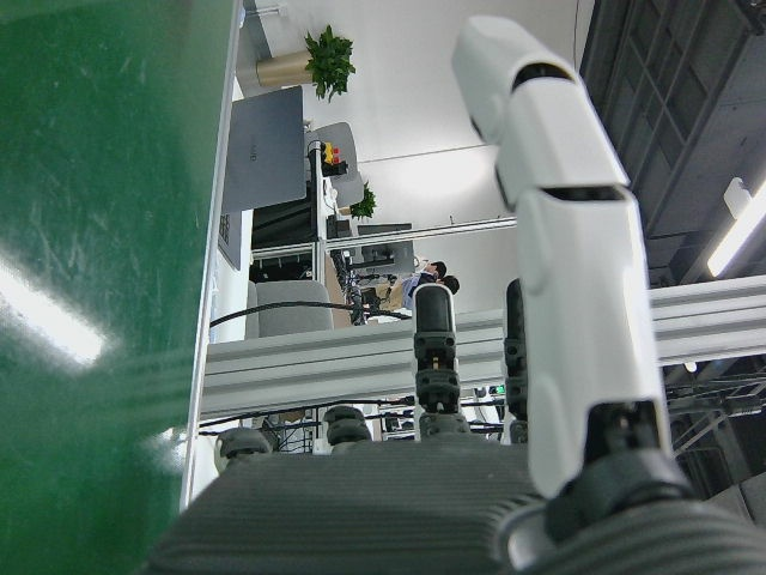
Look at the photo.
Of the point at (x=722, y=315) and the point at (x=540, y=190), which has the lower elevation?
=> point at (x=540, y=190)
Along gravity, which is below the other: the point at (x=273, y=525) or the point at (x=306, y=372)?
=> point at (x=306, y=372)
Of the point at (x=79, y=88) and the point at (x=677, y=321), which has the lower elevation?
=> point at (x=79, y=88)
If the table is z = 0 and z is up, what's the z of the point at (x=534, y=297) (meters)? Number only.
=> 0.138
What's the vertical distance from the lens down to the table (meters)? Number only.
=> 0.114
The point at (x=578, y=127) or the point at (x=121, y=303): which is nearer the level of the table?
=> point at (x=121, y=303)
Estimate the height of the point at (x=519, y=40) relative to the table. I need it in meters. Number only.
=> 0.145
